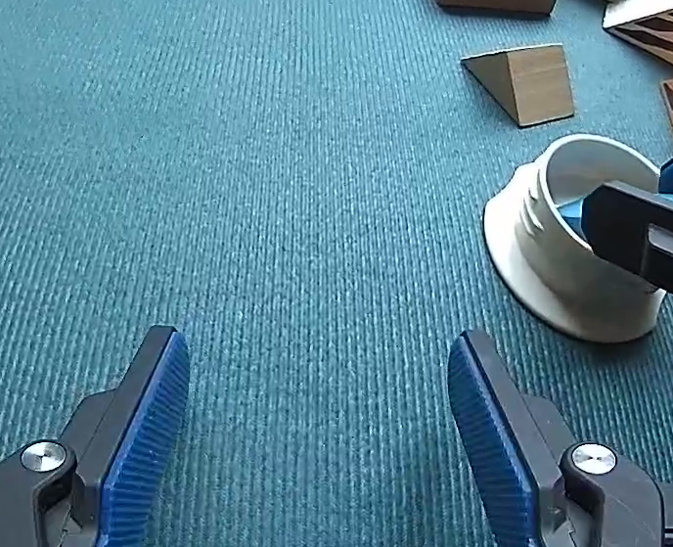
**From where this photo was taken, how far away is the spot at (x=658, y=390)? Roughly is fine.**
It's roughly 15 cm from the lens.

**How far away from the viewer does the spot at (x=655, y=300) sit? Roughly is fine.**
Maybe 16 cm.

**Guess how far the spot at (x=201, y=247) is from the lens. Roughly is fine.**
That's 15 cm.

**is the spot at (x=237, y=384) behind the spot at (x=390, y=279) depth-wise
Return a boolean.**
False

